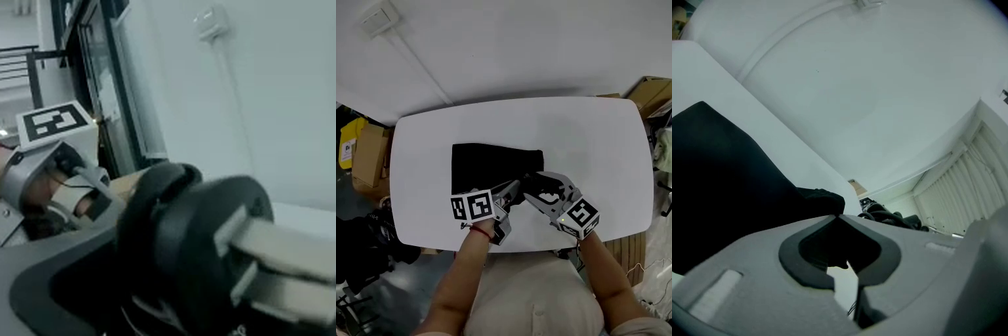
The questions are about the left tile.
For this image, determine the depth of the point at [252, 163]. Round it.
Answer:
0.57 m
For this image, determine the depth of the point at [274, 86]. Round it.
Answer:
0.43 m
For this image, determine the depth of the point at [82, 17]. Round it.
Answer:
2.02 m
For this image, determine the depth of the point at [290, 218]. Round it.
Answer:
0.39 m
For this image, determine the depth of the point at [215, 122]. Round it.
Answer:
0.62 m
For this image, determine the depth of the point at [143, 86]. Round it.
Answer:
1.50 m
